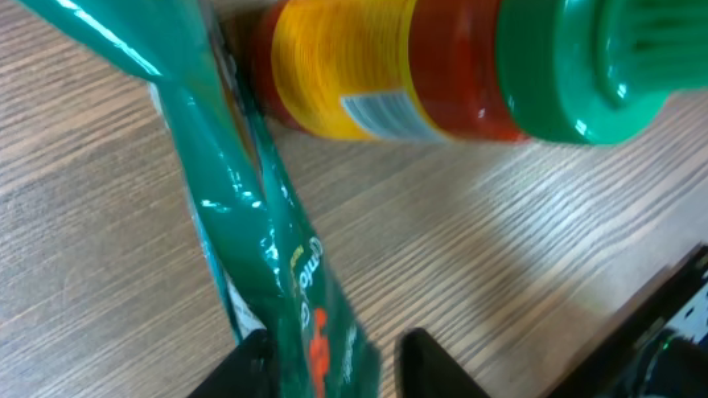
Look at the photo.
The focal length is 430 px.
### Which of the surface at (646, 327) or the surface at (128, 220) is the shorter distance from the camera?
surface at (128, 220)

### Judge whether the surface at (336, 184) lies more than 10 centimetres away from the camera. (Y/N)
Y.

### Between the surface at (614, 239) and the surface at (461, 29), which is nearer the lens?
surface at (461, 29)

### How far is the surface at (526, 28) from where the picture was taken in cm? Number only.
7.7

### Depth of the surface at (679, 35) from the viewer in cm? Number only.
6.7

